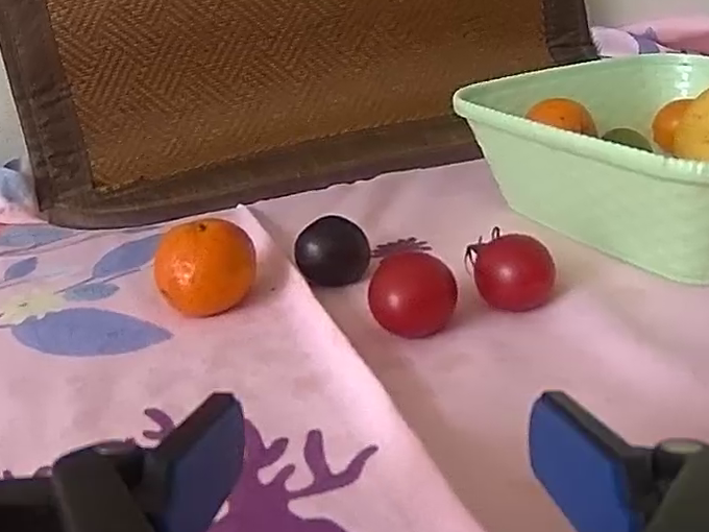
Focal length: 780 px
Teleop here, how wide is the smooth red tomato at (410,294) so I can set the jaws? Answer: about 3.0 cm
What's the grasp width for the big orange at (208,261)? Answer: about 3.9 cm
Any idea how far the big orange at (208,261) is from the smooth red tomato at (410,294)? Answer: about 7.7 cm
